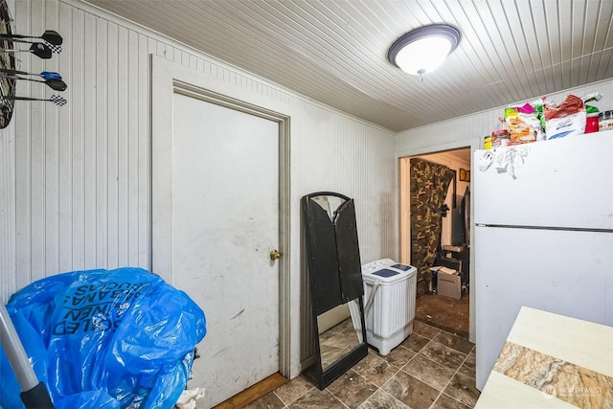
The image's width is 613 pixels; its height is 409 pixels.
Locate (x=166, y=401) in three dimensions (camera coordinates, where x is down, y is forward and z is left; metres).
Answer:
(0.55, 0.66, 0.39)

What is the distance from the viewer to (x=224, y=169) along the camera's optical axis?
164 cm

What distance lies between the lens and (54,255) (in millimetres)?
1048

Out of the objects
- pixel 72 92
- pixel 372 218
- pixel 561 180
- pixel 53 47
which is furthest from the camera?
pixel 372 218

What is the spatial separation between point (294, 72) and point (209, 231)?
124 cm

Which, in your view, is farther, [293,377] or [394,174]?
[394,174]

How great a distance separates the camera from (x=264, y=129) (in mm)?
1859

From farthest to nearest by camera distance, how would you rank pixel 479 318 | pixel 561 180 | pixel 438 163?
pixel 438 163
pixel 479 318
pixel 561 180

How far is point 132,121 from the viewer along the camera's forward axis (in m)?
1.24

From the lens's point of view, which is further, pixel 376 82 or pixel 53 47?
pixel 376 82

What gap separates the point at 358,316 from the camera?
2.22 metres

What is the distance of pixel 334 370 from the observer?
72.9 inches

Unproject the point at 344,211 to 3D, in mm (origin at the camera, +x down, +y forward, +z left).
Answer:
(62, 2217, -352)

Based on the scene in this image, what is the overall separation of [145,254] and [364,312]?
6.11ft

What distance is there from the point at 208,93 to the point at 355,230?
5.44ft

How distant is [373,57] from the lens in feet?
4.89

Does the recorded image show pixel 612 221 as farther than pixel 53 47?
Yes

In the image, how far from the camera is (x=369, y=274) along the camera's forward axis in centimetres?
225

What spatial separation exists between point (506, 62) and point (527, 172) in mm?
749

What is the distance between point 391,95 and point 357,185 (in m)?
0.89

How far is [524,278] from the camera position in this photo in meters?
1.46

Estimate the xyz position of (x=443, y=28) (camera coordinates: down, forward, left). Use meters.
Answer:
(-0.90, 1.22, -0.71)

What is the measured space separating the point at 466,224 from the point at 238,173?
501 centimetres
